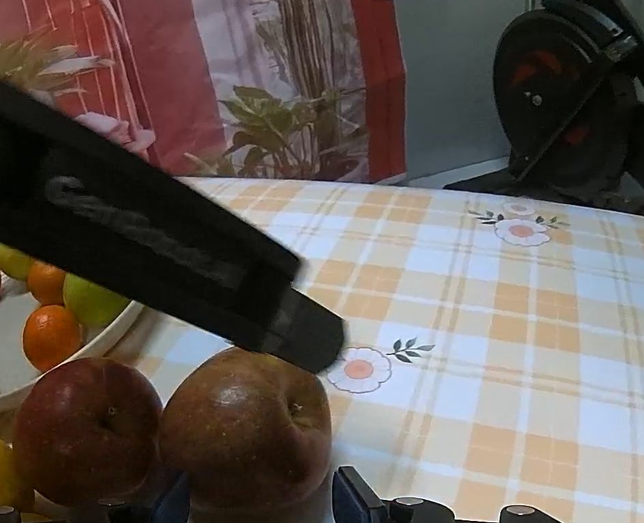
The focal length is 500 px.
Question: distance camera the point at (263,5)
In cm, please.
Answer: Somewhere near 75.3 cm.

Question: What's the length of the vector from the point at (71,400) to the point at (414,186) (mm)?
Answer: They're about 1324 mm apart.

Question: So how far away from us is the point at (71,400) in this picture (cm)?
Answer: Roughly 16.9 cm.

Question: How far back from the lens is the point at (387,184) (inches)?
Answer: 42.1 in, roughly.

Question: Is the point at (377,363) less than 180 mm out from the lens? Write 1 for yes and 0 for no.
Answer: 0

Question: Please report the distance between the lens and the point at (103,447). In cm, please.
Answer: The depth is 16.7 cm.

